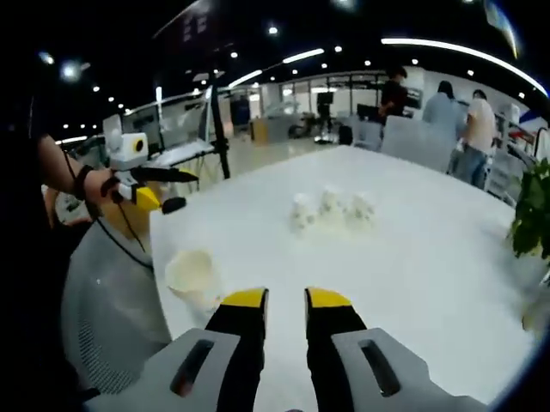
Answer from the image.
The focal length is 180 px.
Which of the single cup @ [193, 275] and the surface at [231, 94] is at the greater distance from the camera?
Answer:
It would be the surface at [231, 94].
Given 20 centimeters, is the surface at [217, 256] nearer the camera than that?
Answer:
no
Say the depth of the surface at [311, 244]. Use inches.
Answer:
14.8 inches from the camera.
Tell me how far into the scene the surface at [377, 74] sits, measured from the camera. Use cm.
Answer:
Approximately 390.1 centimeters.
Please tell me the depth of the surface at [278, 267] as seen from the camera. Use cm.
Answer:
Depth: 32.6 centimeters.
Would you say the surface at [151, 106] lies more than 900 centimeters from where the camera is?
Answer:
no
